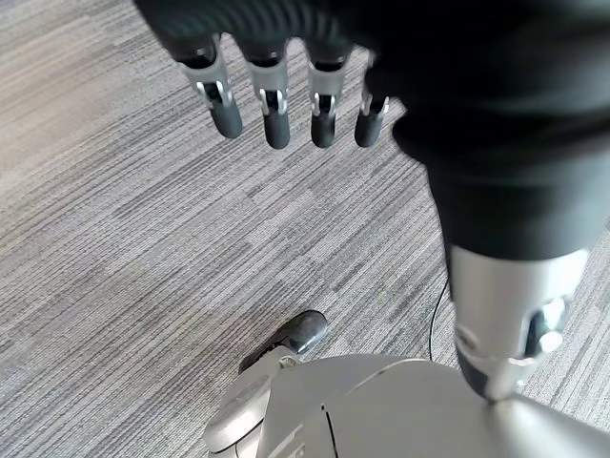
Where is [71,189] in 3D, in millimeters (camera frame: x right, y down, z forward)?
(-472, -111, 587)

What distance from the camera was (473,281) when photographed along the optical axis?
8.1cm

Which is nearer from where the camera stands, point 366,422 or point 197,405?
point 366,422

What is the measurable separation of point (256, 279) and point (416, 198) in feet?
1.449

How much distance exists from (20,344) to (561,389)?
1.147 m

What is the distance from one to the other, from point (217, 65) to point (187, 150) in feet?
1.963

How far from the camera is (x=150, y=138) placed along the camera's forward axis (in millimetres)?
648

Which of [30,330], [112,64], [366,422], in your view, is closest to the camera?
[366,422]

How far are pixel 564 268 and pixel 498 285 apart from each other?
1.4 centimetres

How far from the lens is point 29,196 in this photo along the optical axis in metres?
0.570

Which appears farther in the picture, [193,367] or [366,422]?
[193,367]

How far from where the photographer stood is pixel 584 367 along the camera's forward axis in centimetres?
74.5

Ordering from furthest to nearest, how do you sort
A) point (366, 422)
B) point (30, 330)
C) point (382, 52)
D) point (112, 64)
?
point (112, 64) > point (30, 330) > point (366, 422) > point (382, 52)

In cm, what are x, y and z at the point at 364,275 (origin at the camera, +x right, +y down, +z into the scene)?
(11.8, 6.5, 66.6)

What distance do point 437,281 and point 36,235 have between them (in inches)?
32.57

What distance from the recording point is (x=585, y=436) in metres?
0.112

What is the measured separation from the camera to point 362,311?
2.118 ft

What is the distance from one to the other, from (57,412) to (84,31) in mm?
789

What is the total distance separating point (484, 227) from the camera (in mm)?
71

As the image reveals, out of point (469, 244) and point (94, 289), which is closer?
point (469, 244)

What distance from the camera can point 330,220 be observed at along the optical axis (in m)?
0.685

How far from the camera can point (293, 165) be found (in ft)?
2.304

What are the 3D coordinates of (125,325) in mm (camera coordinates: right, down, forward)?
(-351, 150, 564)
